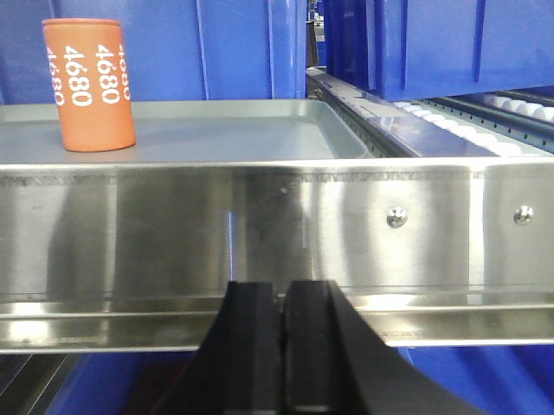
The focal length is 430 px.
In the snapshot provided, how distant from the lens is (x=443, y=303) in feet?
0.691

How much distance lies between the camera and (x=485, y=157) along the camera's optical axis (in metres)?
0.188

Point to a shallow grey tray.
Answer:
(260, 130)

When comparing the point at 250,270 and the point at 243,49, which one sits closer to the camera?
the point at 250,270

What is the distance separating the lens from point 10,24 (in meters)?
0.414

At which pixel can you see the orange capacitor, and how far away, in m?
(89,85), 0.273 m

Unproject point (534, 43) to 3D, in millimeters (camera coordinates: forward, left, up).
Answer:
(569, -341, 198)

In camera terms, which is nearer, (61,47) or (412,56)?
(61,47)

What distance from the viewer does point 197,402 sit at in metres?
0.068

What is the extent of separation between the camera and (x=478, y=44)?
564 millimetres

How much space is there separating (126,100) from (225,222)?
149mm

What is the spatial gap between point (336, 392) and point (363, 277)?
134mm

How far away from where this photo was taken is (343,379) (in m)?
0.076

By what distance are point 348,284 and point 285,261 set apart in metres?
0.033

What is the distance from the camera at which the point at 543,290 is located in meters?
0.208

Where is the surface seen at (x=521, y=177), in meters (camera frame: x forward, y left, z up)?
(0.186, -0.105, 0.007)

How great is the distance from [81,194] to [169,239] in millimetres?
42

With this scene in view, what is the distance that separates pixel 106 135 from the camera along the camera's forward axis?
286 mm

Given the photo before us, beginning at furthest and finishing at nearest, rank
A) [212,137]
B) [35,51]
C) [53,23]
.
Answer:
1. [35,51]
2. [212,137]
3. [53,23]
